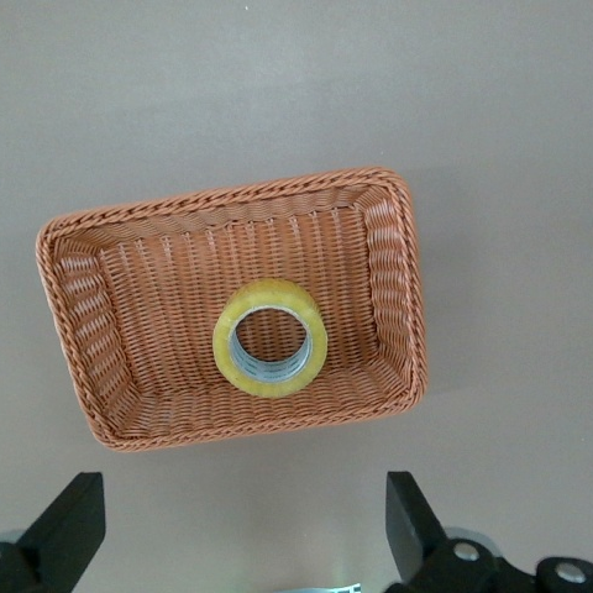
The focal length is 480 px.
Pointing the fingers straight at the brown basket at (142, 277) calls for a shift of 13.0cm to the left and 5.8cm up.
To be level with the brown basket at (142, 277), the gripper must still advance 34.1cm.
Only counting the approach direction, the tape at (257, 377) is forward of the fingertip plane by 31.7cm.
